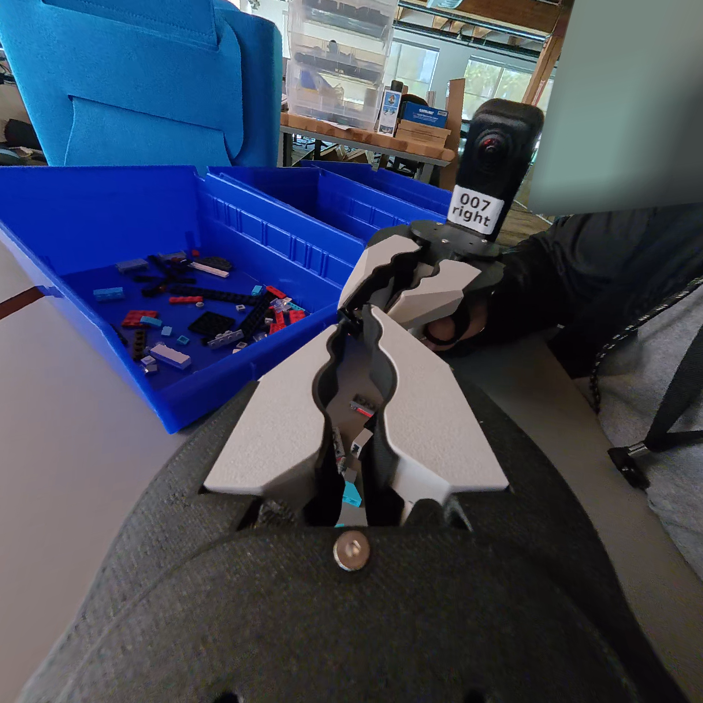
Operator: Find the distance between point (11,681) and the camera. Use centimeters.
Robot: 11.8 cm, roughly.
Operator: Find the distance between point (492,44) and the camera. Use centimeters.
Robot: 490.5 cm, roughly.
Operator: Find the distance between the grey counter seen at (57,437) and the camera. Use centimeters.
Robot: 19.3 cm, roughly.
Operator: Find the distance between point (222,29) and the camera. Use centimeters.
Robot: 35.9 cm, roughly.
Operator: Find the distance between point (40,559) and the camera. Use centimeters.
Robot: 14.7 cm, roughly.
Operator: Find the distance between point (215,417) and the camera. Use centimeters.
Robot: 8.1 cm, roughly.
